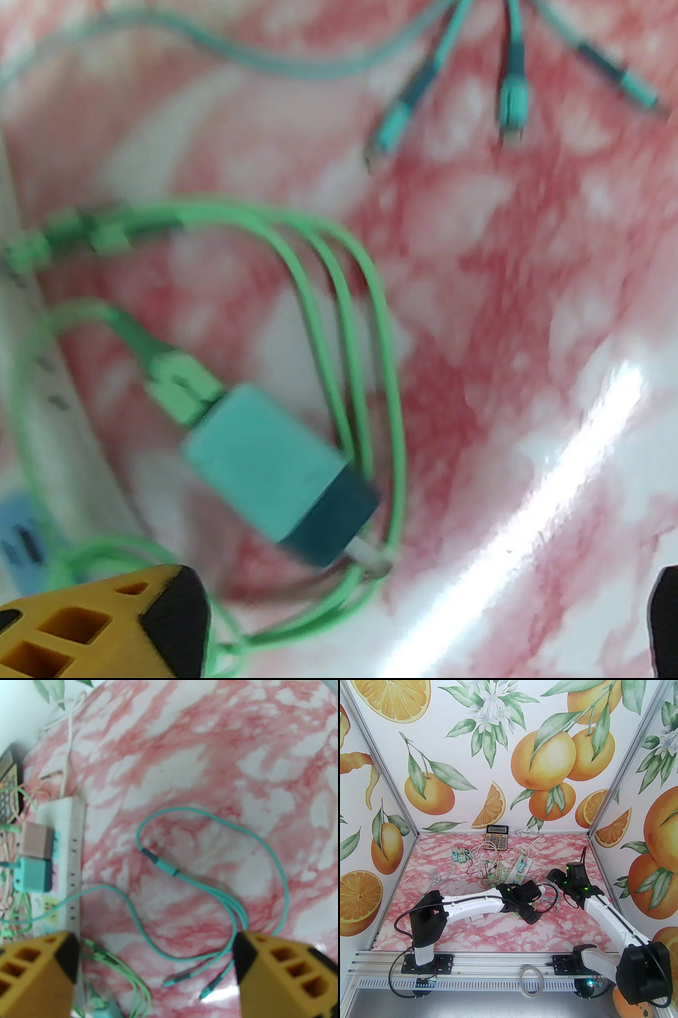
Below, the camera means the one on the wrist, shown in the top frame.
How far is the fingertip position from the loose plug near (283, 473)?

2.1 in.

